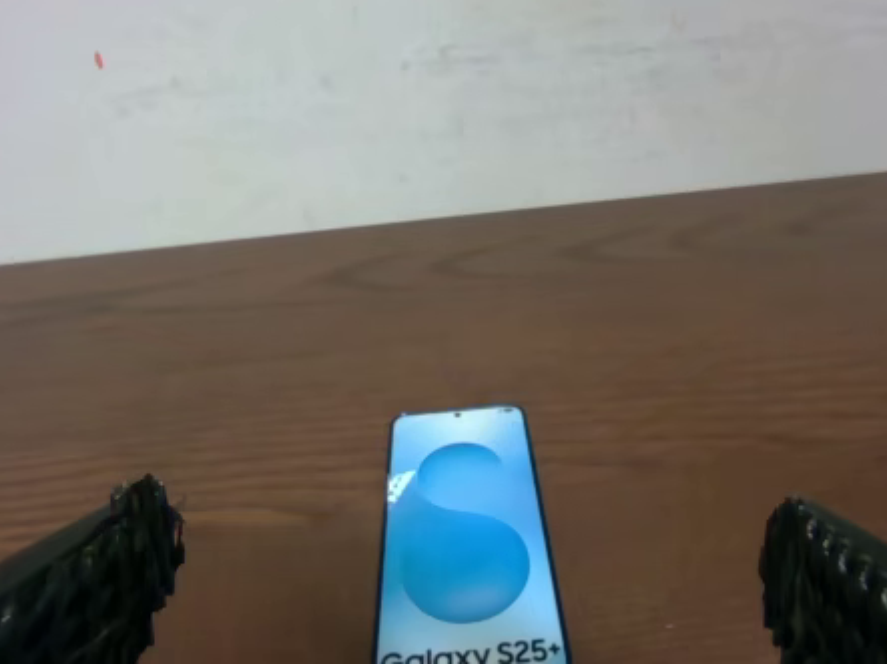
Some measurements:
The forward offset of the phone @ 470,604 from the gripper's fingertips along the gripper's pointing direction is 11 cm.
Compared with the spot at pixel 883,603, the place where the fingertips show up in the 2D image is higher.
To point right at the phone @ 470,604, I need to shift 0 cm to the right and 15 cm down.
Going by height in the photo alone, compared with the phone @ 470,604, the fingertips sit higher.
